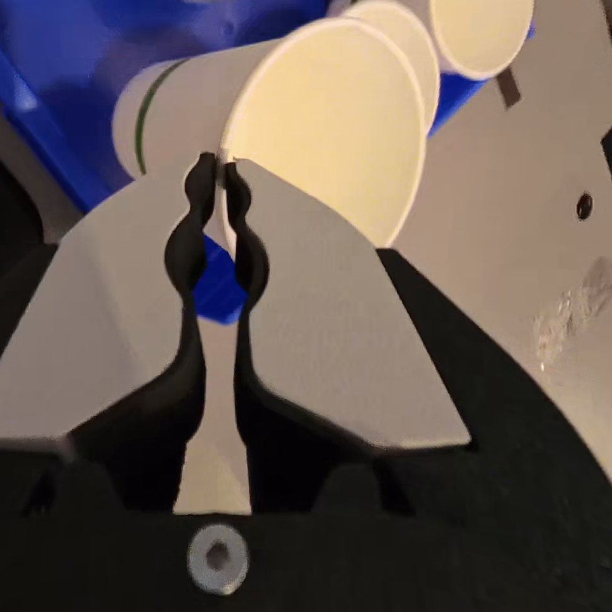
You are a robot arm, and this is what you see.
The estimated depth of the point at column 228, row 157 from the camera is 13.1 centimeters.
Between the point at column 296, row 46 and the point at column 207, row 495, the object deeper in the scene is the point at column 207, row 495.
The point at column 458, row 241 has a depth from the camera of 51.6 centimeters.
